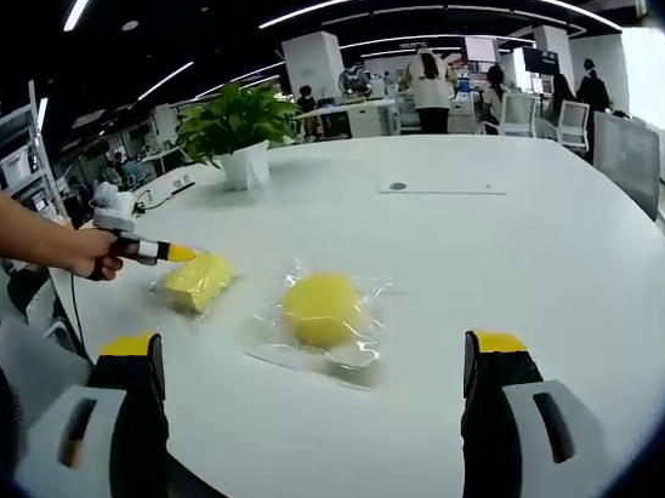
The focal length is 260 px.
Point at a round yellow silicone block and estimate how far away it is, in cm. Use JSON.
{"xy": [320, 313], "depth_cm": 23.9}
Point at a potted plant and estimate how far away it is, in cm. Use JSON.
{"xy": [254, 116], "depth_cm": 66.9}
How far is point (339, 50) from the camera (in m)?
5.091
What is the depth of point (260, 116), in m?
0.677
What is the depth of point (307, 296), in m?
0.262
